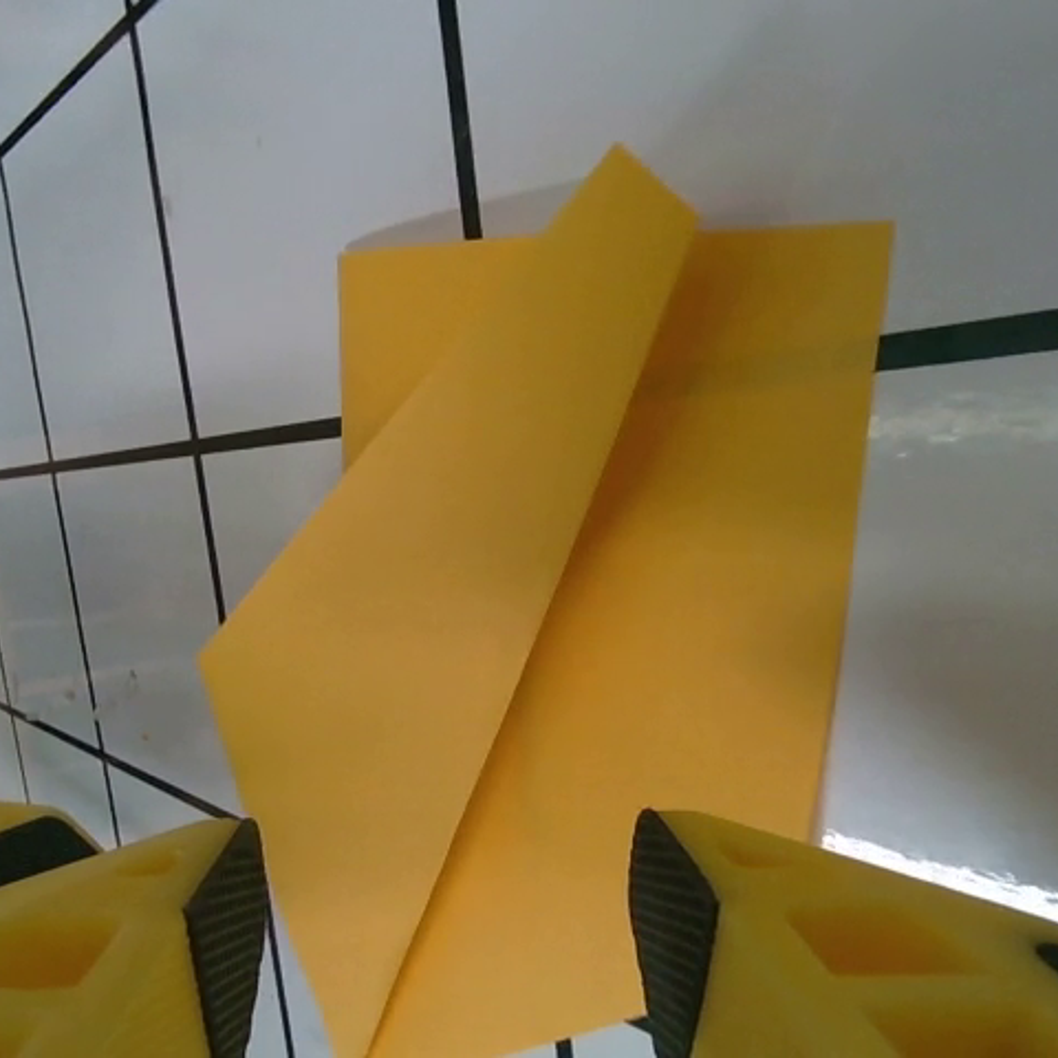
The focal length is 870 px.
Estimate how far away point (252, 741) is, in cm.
15.0
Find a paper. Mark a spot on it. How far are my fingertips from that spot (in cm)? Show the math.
Where the fingertips would meet: at (448, 859), depth ≈ 9.3 cm
Paper: at (446, 799), depth ≈ 14.7 cm
Ahead = object depth - fingertip depth = 14.7 - 9.3 = 5.4 cm
Right of the fingertips ≈ 0.1 cm
Down from the fingertips ≈ 1.0 cm
Total distance = √(ahead² + right² + down²) = √(5.4² + 0.1² + 1.0²) = 5.5 cm
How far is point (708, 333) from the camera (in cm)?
11.1
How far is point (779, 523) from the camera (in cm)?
10.9
